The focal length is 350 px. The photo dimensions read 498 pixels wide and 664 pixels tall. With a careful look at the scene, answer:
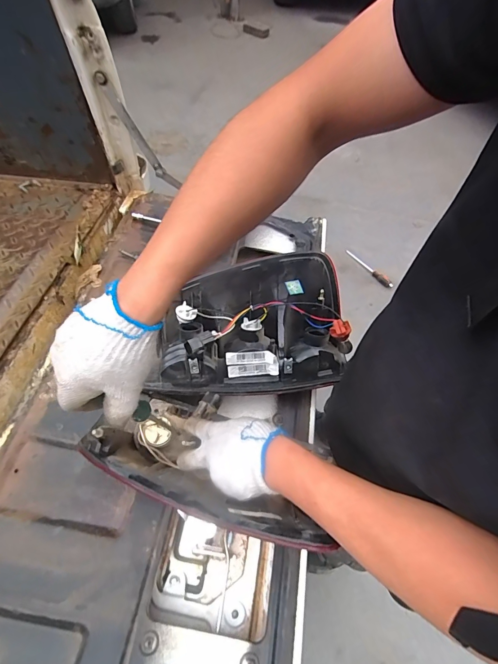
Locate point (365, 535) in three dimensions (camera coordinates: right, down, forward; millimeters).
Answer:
(93, 163, 279)

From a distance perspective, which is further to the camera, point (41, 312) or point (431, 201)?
point (431, 201)

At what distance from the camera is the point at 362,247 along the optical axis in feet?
6.426

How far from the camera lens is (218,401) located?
50.4cm

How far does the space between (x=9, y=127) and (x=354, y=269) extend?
1.480m

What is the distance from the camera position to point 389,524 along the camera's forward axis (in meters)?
0.269

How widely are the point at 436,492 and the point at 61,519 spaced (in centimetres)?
48.9

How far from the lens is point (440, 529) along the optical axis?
25.1cm

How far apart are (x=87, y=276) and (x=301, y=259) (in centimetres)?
43.7

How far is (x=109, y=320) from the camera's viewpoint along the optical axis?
0.282 metres

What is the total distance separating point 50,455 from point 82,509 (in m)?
0.099

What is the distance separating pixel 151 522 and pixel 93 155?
31.50 inches

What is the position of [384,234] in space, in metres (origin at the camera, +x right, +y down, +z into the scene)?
(0.782, -0.563, 2.015)

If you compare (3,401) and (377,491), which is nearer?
(377,491)

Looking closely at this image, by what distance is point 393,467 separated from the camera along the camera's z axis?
0.316 m

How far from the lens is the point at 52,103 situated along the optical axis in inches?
29.75

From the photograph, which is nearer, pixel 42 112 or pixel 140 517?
pixel 140 517

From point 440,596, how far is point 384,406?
143mm

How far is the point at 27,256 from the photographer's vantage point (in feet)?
2.416

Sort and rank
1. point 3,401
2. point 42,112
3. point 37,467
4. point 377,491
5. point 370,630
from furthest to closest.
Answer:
point 370,630 → point 42,112 → point 3,401 → point 37,467 → point 377,491

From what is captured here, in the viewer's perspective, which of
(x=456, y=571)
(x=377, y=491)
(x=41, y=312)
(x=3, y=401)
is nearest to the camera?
(x=456, y=571)

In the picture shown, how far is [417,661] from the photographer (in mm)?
945

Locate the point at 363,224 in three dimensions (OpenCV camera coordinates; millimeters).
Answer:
(670, -631, 2039)
